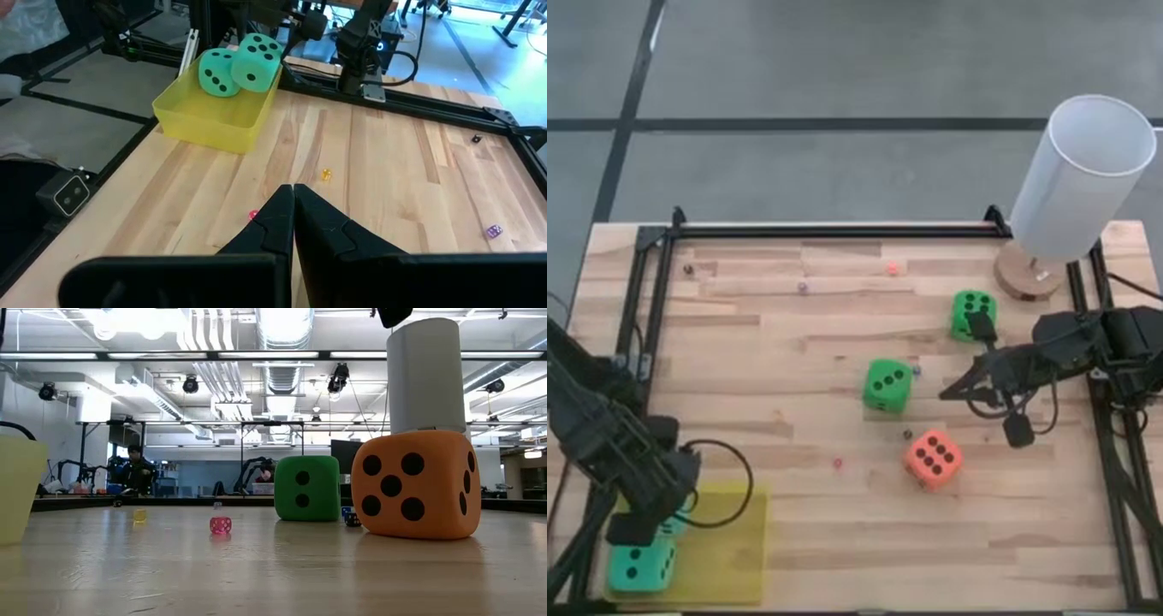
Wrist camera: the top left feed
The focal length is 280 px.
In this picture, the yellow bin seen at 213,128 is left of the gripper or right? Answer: Left.
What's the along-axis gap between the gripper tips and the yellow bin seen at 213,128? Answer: I'd say 35.8 cm.
